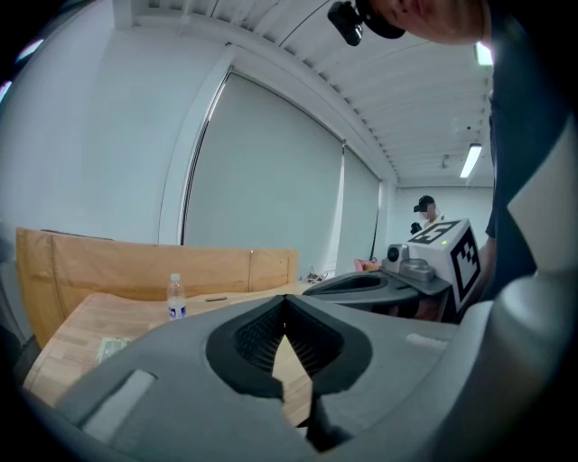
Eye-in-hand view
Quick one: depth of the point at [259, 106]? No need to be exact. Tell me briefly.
It's about 102 cm away.
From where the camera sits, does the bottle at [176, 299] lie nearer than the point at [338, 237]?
yes
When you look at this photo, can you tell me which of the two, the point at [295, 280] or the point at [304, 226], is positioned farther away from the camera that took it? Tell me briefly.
The point at [304, 226] is further.
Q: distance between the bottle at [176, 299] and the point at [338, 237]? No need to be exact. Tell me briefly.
192 cm or so.
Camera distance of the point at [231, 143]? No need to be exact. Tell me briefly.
Looks like 93 cm.
